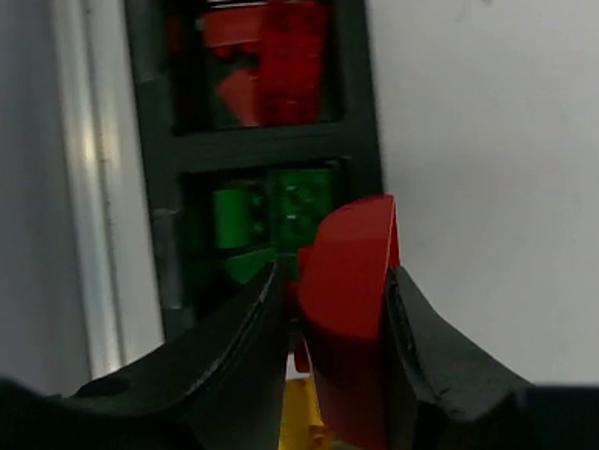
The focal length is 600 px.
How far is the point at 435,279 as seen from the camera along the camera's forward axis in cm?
40.8

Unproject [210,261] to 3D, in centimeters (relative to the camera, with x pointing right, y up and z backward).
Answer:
(-4.5, -1.8, -31.8)

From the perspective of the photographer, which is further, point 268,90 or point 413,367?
point 268,90

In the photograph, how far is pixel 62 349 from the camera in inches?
16.28

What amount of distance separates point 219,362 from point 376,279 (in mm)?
53

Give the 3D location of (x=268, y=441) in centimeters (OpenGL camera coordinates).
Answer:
(-0.5, -3.9, -11.2)

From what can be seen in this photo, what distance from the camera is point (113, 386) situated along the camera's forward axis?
0.08 metres

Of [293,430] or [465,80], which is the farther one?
[465,80]

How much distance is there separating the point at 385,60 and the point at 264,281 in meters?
0.30

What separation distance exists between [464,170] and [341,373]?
0.30m

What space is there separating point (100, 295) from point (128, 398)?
379mm

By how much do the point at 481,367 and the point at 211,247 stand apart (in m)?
0.25

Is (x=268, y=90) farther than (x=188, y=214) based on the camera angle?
Yes

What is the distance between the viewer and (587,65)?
39.2cm

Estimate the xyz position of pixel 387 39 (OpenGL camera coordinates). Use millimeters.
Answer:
(58, 123, -390)

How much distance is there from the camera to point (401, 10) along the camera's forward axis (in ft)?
1.27

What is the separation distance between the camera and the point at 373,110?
267mm

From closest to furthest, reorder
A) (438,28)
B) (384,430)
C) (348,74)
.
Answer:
(384,430)
(348,74)
(438,28)

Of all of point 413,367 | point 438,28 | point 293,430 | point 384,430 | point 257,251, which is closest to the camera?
point 413,367

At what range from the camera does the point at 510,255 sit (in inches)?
15.98

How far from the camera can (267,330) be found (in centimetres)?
10.8

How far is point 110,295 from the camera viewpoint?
1.406 ft

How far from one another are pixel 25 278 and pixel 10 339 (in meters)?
0.04
